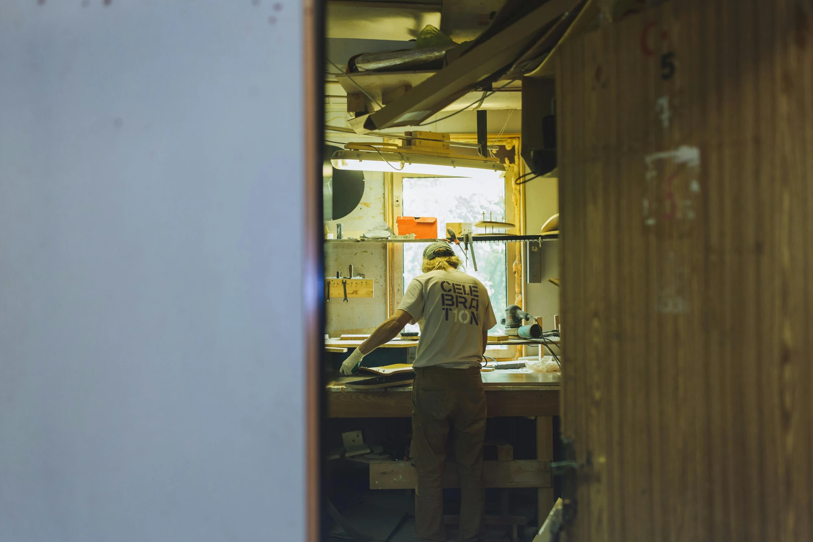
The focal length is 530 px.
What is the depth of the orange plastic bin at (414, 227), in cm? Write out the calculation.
Edges: (397, 227), (437, 228)
Physical size across the view ≈ 38.4 cm
Apparent size = sqrt((437 - 397)^2 + (228 - 227)^2) = 40 px
Depth = focal length * physical size / apparent size = 530 * 38.4 / 40 = 508.8 cm
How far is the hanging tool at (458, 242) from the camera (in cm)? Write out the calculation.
Edges: (446, 228), (468, 261)
Physical size across the view ≈ 32.8 cm
Apparent size = sqrt((468 - 446)^2 + (261 - 228)^2) = 40 px
Depth = focal length * physical size / apparent size = 530 * 32.8 / 40 = 434.6 cm
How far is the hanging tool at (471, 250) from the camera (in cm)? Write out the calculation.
Edges: (467, 231), (474, 271)
Physical size across the view ≈ 32.4 cm
Apparent size = sqrt((474 - 467)^2 + (271 - 231)^2) = 41 px
Depth = focal length * physical size / apparent size = 530 * 32.4 / 41 = 418.8 cm
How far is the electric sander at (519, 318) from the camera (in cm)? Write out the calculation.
Edges: (502, 323), (539, 323)
Physical size across the view ≈ 28.2 cm
Apparent size = 539 - 502 = 37 px
Depth = focal length * physical size / apparent size = 530 * 28.2 / 37 = 403.9 cm
